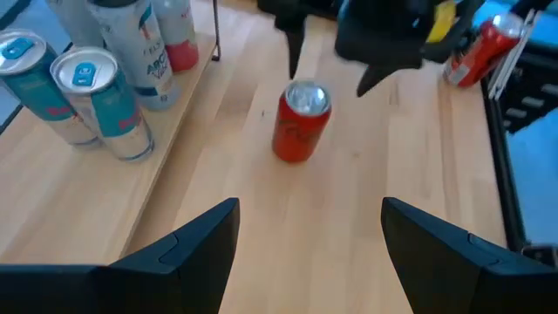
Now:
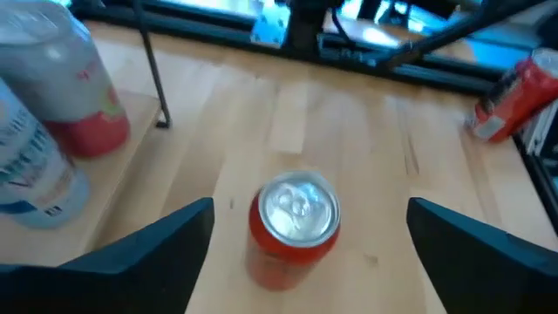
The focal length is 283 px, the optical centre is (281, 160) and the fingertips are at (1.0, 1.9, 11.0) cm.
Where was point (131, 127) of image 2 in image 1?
[199, 56]
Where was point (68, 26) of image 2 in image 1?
out of view
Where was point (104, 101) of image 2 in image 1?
[190, 33]
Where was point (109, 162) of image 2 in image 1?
[187, 77]
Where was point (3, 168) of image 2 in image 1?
[152, 63]
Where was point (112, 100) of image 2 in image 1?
[193, 34]
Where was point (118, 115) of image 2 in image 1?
[194, 45]
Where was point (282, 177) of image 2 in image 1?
[300, 80]
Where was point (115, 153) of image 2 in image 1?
[190, 71]
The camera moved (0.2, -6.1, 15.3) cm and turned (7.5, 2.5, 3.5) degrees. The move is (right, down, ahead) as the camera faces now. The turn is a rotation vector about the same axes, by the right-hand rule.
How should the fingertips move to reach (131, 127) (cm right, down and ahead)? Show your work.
Same point in image 1: (199, 56)
Lens distortion: small
Without the rotation = (199, 56) rotated by (-7.5, -2.5, -3.5) degrees = (184, 101)
Shift in x = 184 - 131 = 53 px
Pixels from centre = 184 - 281 = -97 px
Depth = (focal length * move right - pixels from centre * move ahead) / shift = (283 * 0.2 - (-97) * 15.3) / 53 = (56.6 - (-1484.1)) / 53 = 1540.7 / 53 = 29.1 cm
Right of the camera ≈ -15.6 cm
Down from the camera ≈ -3.4 cm
From the fingertips = (right, down, depth) - fingertips = (-15.6, -3.4, 29.1) - (1.0, 1.9, 11.0) = (-16.6, -5.3, 18.1) cm
Would the fingertips close on that exact spot? no
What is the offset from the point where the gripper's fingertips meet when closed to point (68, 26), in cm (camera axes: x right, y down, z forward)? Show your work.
Same point in image 1: out of view, so can't triangulate
Estimated depth ≈ 19.5 cm
Right of the camera ≈ -14.9 cm
Down from the camera ≈ -9.3 cm
From the fingertips = (right, down, depth) - fingertips = (-14.9, -9.3, 19.5) - (1.0, 1.9, 11.0) = (-15.9, -11.2, 8.5) cm
Would the fingertips close on that exact spot? no
